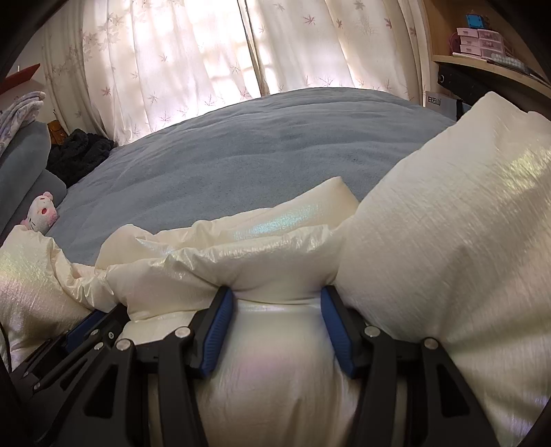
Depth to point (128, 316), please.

~12.0 centimetres.

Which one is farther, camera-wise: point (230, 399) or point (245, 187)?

Point (245, 187).

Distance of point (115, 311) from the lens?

~11.3 centimetres.

